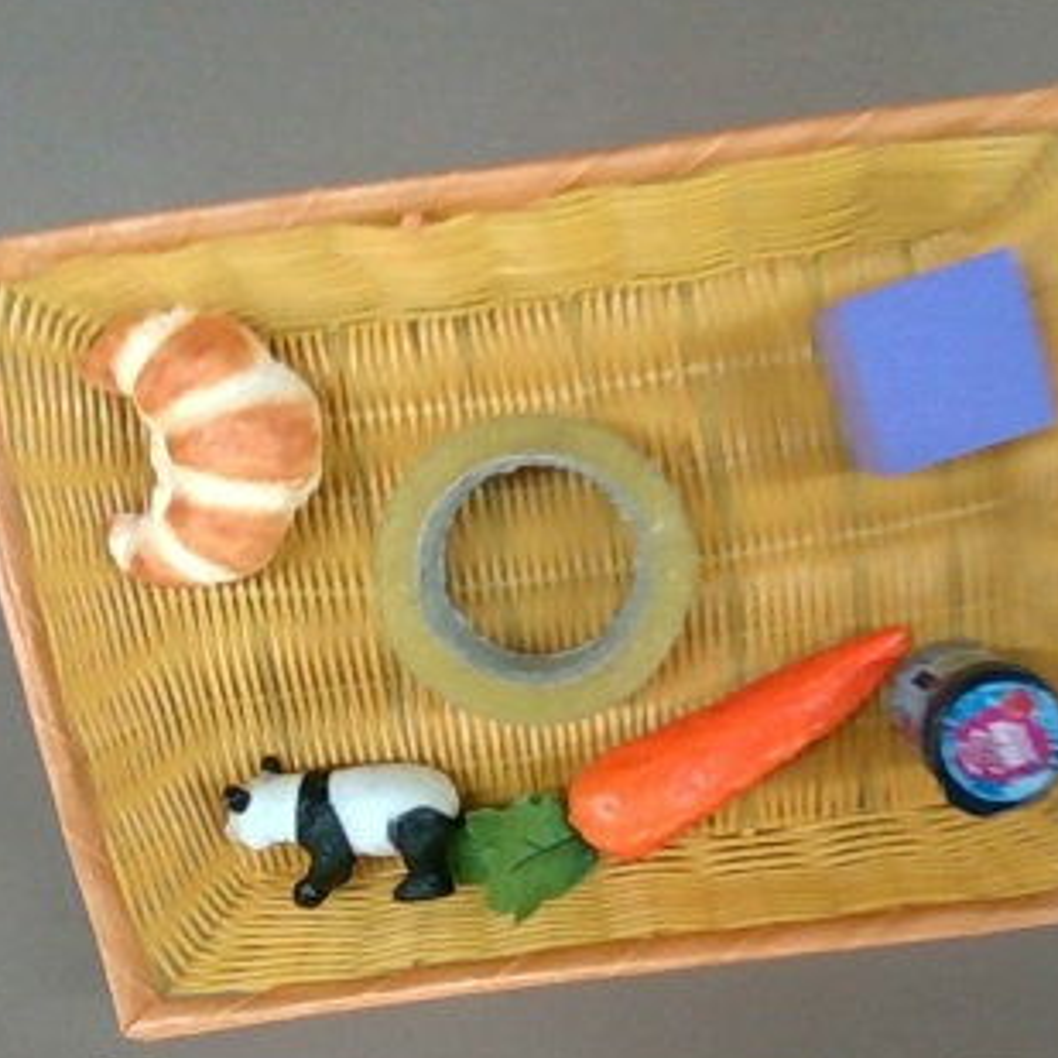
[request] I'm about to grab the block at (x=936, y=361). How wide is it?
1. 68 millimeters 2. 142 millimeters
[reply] 1
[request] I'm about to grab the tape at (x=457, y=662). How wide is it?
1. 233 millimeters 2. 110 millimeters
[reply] 2
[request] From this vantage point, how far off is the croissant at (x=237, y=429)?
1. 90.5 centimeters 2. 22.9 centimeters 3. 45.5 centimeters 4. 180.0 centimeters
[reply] 3
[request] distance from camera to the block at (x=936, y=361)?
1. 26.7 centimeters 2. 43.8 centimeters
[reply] 2
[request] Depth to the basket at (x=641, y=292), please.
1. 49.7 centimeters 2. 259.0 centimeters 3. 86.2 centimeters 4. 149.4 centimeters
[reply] 1
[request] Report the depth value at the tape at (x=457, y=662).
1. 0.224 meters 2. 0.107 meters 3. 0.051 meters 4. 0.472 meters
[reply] 4
